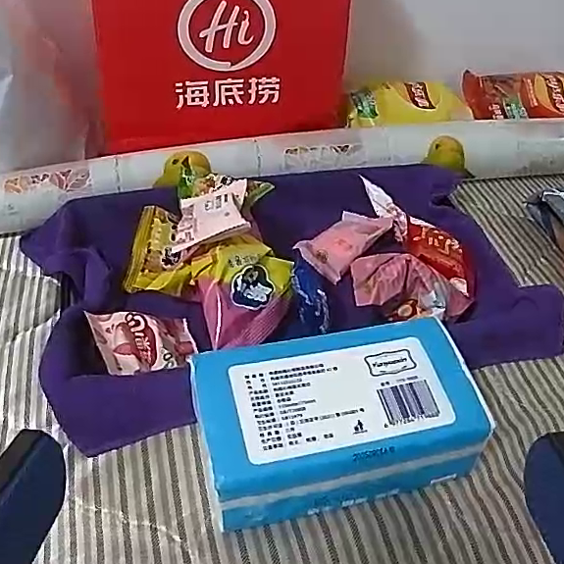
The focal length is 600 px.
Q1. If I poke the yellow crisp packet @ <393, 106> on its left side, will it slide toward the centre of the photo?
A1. no

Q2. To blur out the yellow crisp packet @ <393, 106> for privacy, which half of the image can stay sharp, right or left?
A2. left

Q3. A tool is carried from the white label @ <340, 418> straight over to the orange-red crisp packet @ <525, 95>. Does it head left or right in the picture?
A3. right

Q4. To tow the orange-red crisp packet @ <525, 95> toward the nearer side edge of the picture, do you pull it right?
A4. yes

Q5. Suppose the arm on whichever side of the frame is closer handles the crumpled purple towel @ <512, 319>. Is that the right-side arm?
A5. yes

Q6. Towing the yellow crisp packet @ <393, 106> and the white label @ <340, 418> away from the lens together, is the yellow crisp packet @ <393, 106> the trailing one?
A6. no

